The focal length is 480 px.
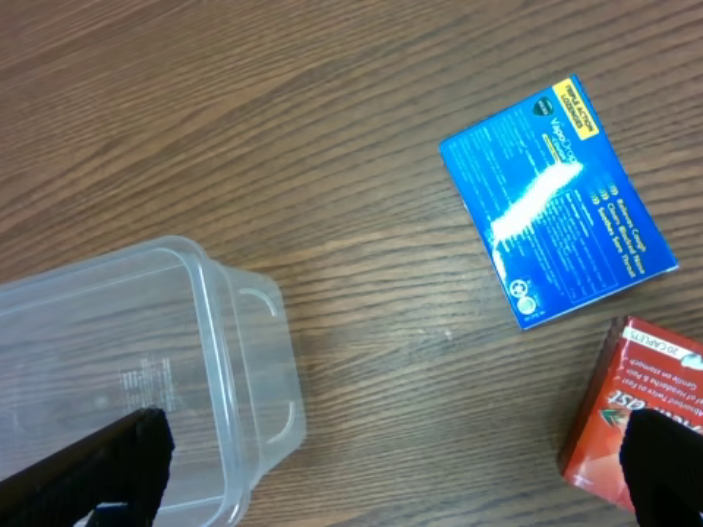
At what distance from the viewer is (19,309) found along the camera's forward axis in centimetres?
25.6

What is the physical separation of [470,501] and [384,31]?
0.968 ft

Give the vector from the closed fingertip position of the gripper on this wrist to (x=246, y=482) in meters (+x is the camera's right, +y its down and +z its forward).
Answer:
(-0.053, 0.062, 0.119)

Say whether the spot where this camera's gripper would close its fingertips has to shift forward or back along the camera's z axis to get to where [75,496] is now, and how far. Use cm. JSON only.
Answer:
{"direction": "back", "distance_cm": 2.3}

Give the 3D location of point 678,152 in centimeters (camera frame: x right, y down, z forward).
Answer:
(18.2, -6.1, 24.7)

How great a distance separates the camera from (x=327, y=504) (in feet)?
0.95

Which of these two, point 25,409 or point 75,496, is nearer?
point 75,496

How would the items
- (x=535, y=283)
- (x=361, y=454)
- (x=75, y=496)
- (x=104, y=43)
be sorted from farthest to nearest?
(x=104, y=43) > (x=361, y=454) > (x=535, y=283) > (x=75, y=496)

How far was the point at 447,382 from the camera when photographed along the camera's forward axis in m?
0.28

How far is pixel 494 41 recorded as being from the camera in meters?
0.29

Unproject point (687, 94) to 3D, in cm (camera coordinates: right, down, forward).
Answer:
(18.8, -9.5, 24.9)

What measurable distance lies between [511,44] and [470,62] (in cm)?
2.6

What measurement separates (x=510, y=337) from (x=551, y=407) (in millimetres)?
44

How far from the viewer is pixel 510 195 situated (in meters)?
0.25

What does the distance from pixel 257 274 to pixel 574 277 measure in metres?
0.18

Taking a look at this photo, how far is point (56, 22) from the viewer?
1.313 ft

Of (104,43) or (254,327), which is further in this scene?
(104,43)

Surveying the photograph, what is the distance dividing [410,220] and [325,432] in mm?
141

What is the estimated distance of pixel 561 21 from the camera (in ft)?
0.90

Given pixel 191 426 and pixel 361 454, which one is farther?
pixel 191 426

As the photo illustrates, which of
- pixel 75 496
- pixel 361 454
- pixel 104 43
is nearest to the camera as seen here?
pixel 75 496

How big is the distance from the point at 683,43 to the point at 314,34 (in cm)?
22.7

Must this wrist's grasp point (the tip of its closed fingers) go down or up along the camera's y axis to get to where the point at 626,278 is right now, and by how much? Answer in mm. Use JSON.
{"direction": "up", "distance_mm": 27}

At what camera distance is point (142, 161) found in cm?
35.9

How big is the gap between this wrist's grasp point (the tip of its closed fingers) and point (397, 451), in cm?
20.2

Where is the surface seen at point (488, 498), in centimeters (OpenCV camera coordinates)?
(7.7, 13.3, 26.2)

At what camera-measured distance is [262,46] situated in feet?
1.11
